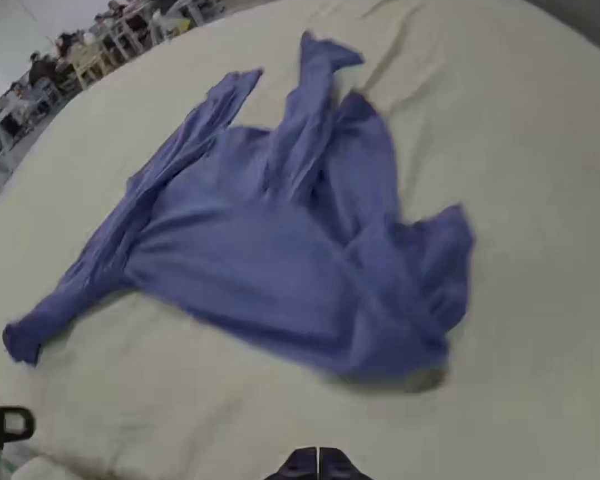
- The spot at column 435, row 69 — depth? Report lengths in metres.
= 0.394
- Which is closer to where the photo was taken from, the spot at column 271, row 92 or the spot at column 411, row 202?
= spot at column 411, row 202
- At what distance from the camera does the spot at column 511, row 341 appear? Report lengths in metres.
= 0.205
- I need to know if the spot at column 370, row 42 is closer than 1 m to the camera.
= yes
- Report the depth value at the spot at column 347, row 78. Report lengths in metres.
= 0.425
